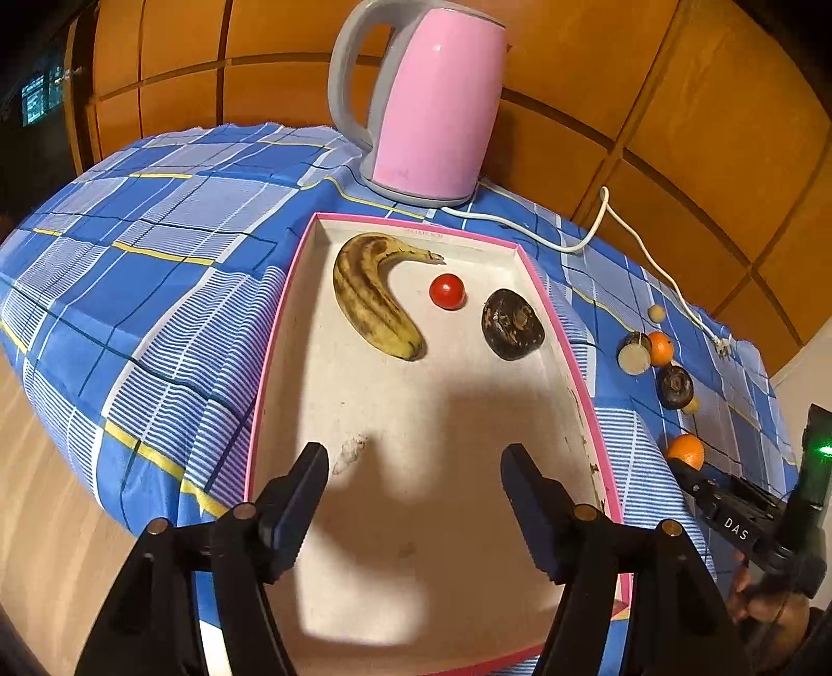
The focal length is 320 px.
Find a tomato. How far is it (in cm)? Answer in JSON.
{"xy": [446, 289], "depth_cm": 21.8}
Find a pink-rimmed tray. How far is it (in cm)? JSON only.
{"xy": [414, 573], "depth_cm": 12.8}
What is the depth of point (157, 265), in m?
0.204
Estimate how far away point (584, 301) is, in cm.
29.8
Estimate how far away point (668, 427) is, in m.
0.236
